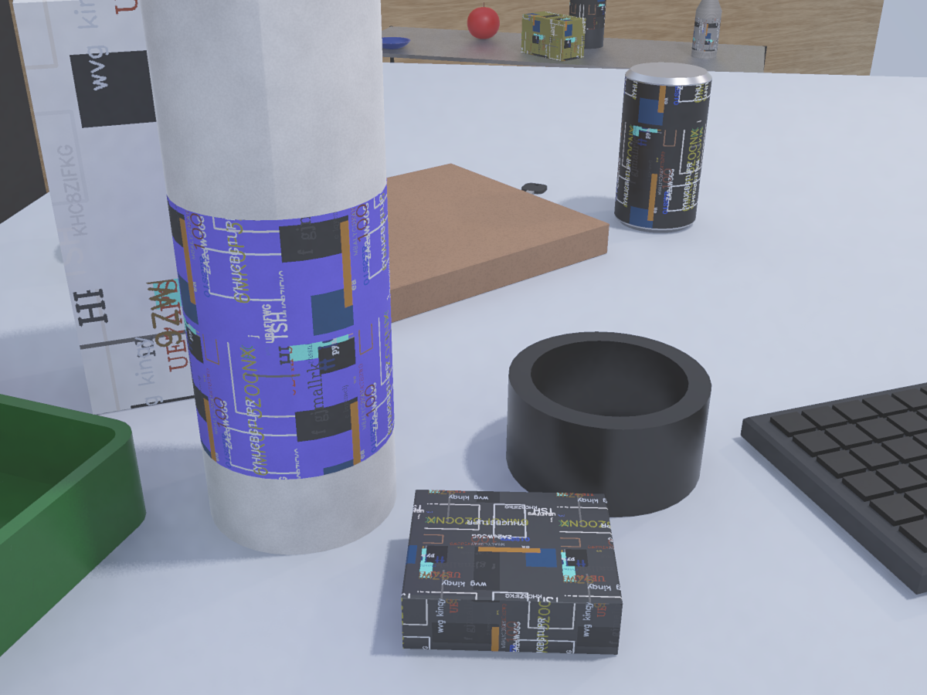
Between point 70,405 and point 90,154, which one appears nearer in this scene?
point 90,154

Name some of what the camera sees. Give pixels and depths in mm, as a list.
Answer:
- can (661, 146): 755 mm

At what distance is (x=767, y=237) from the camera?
78.3 cm

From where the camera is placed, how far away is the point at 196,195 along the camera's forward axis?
1.202 ft

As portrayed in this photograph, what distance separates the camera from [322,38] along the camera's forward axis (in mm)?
342

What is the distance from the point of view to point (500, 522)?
41.2 centimetres

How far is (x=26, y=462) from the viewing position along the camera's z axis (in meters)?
0.474

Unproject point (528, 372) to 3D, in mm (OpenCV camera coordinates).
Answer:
(32, 12, 483)

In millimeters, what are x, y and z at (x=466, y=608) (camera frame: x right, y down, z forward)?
(1, 98, 373)

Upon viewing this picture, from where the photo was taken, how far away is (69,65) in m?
0.458

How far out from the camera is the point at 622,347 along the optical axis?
51.4 centimetres

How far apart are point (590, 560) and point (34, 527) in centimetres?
21.8

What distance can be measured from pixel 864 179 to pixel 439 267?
0.474 m

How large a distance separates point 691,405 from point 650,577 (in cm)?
8.3

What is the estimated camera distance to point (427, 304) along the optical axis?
2.148ft

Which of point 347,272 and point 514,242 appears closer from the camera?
point 347,272

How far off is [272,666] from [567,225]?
44.3cm
